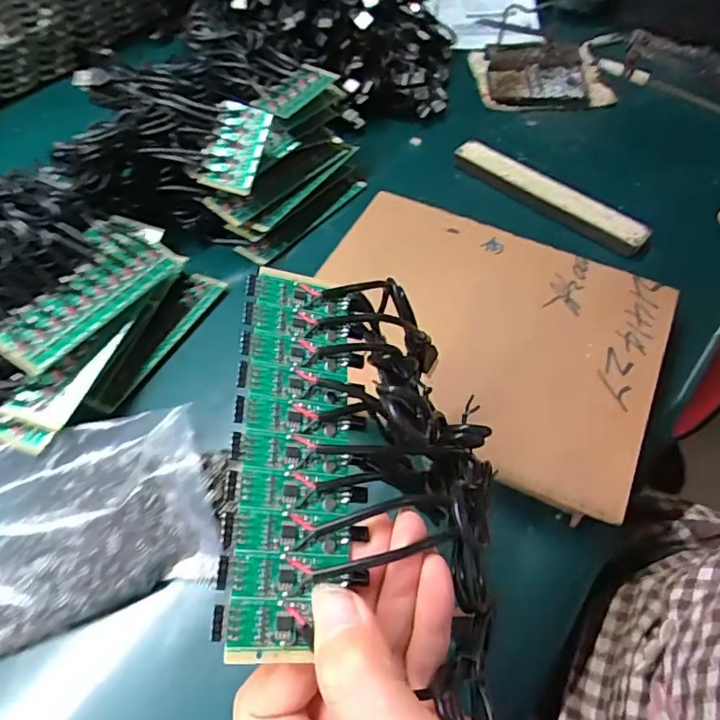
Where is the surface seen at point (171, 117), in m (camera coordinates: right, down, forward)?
(-0.153, -0.197, 0.446)

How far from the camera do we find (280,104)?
48.1 cm

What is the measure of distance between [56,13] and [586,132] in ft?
2.06

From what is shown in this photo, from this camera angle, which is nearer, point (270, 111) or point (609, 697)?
point (609, 697)

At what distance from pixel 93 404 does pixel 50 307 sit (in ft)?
0.26

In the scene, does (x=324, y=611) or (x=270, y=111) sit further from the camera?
(x=270, y=111)

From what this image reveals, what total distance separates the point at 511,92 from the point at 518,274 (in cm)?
31.0

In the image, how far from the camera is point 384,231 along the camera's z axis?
1.533 feet

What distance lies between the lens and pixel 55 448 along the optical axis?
34.8 centimetres

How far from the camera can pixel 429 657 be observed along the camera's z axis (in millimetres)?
183

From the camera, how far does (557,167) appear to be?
0.58 metres

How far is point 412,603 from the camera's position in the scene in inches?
7.20

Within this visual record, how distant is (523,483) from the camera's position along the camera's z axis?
0.35 m

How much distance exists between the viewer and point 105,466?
357 mm

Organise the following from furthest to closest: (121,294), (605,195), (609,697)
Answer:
1. (605,195)
2. (121,294)
3. (609,697)

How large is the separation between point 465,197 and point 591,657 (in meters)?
0.41

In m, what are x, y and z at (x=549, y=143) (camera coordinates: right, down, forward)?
(0.211, -0.242, 0.614)

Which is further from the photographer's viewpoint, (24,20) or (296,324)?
(24,20)

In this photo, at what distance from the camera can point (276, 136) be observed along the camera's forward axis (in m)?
0.48

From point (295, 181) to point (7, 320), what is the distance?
26.5cm

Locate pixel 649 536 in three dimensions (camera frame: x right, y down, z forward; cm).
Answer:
(23.0, 14.0, 43.8)

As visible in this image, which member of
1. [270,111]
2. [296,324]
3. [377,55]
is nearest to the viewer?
[296,324]

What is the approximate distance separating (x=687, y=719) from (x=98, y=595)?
12.09 inches
